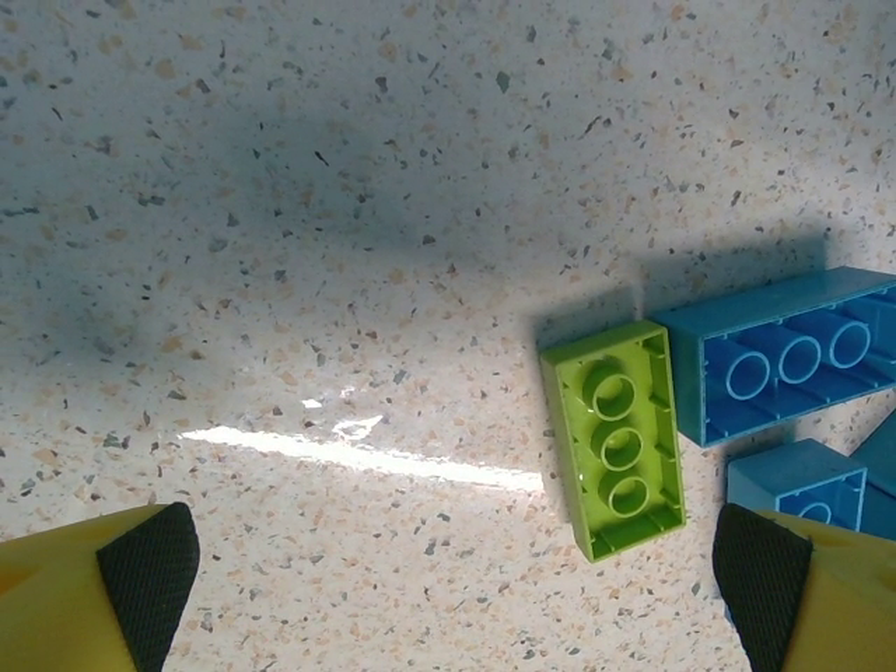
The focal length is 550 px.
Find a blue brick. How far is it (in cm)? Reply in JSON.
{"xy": [784, 357], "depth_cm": 14.6}
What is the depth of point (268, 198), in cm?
11.9
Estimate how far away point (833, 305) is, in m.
0.144
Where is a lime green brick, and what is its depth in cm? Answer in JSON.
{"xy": [616, 441], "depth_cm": 15.2}
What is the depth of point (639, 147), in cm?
13.7
